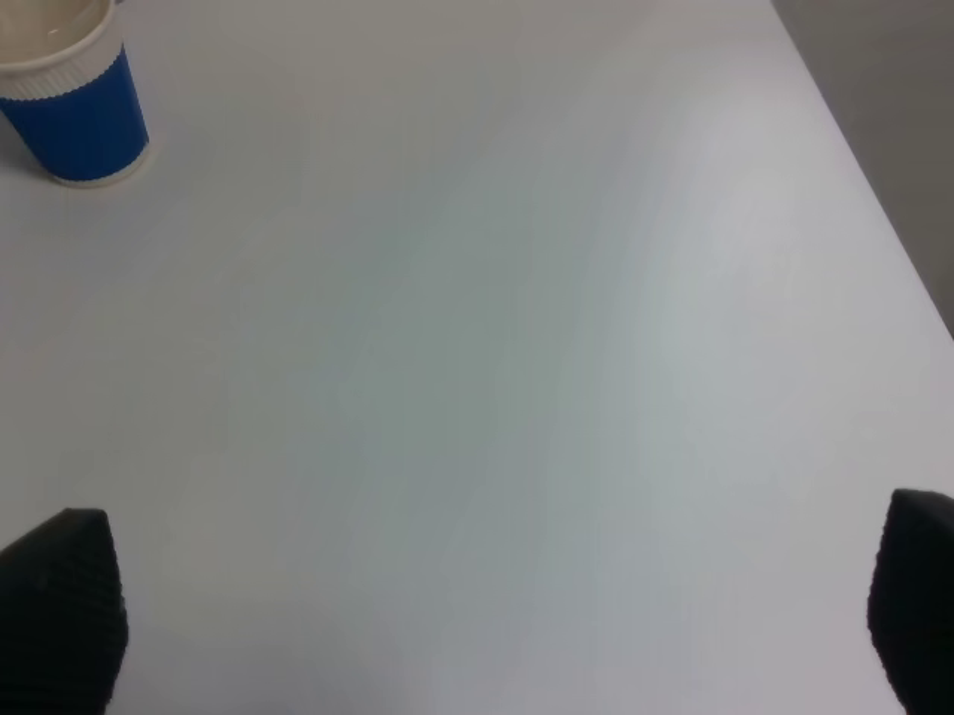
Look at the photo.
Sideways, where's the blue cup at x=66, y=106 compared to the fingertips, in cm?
19.6 centimetres to the left.
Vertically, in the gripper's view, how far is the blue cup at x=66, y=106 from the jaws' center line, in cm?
2.2 centimetres up.
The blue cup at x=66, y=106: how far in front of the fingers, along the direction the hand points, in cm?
34.4 centimetres.
